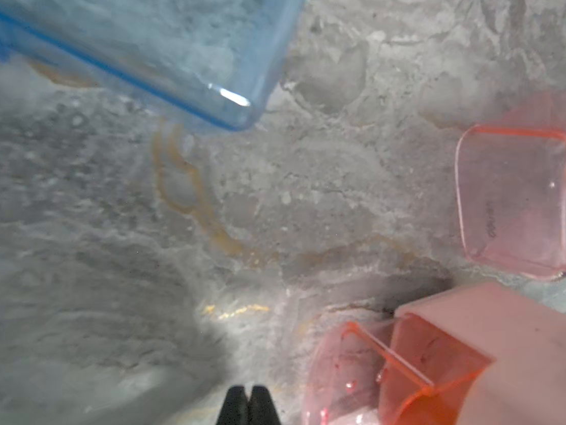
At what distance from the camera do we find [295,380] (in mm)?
119

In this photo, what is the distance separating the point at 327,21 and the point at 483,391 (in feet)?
0.34

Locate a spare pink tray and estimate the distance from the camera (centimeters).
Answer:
(530, 200), 12.6 centimeters

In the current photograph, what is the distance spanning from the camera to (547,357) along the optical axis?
107 mm

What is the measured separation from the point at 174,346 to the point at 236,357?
0.02m

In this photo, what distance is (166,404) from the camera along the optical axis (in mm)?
95

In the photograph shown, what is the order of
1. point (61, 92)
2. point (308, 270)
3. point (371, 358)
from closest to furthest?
point (61, 92) → point (308, 270) → point (371, 358)

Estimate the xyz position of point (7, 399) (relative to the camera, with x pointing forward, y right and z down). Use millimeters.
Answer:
(74, -65, 41)

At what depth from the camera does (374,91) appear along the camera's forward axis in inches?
4.32

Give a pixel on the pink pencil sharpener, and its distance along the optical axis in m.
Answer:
(551, 400), 0.092 m

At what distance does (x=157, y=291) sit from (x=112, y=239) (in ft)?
0.06

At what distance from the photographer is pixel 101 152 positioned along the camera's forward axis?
0.242ft

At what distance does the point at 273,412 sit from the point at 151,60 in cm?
8.4

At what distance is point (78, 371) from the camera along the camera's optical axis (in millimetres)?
81

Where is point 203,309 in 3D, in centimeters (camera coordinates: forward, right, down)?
(9.5, -2.3, 2.6)

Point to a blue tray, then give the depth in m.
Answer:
[127,15], 0.071 m

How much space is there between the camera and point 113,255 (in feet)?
0.26

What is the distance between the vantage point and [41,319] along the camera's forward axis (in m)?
0.07

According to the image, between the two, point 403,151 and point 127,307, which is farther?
point 403,151

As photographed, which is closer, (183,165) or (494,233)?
(183,165)
